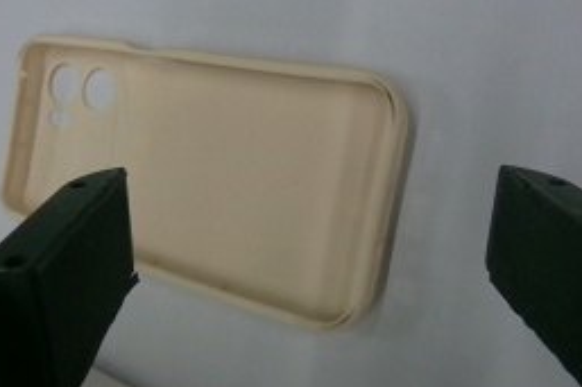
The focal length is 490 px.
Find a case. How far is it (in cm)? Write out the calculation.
Location: (257, 143)
Endpoints: (186, 284), (218, 55)
Apparent size = √((218 − 186)² + (284 − 55)²) = 231 px
Actual size ≈ 8.2 cm
Depth = focal length × actual size / apparent size = 490 × 8.2 / 231 = 17.4 cm
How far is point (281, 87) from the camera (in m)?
0.168
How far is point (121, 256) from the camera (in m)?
0.086
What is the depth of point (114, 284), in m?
0.083
